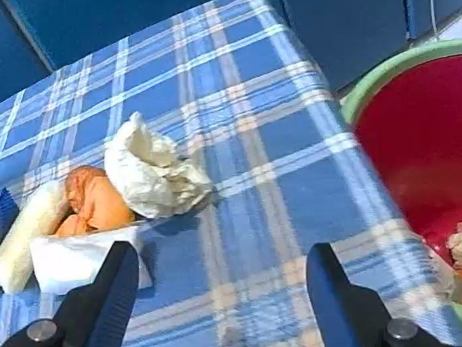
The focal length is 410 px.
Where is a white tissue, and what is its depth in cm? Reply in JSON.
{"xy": [153, 179], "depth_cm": 20.4}
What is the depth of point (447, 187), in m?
0.385
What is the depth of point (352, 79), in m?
1.031
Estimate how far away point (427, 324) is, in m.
0.143
